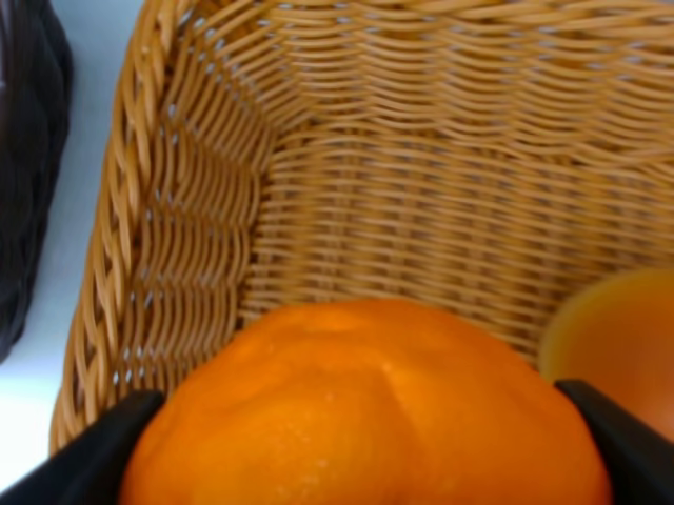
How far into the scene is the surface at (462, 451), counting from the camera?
81 mm.

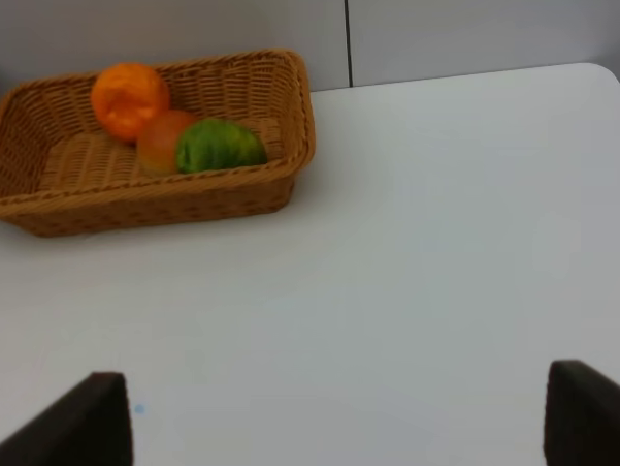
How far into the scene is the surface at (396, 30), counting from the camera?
632 mm.

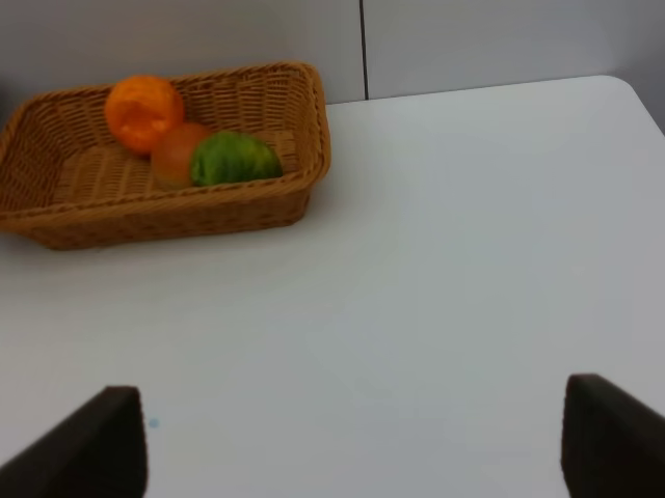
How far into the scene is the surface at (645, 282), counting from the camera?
475 mm.

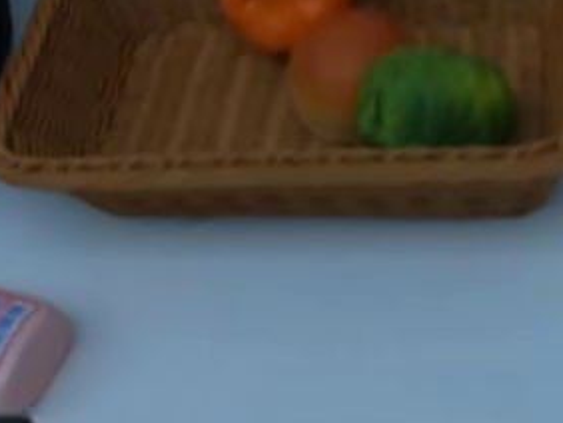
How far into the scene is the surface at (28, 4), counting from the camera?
760 mm.

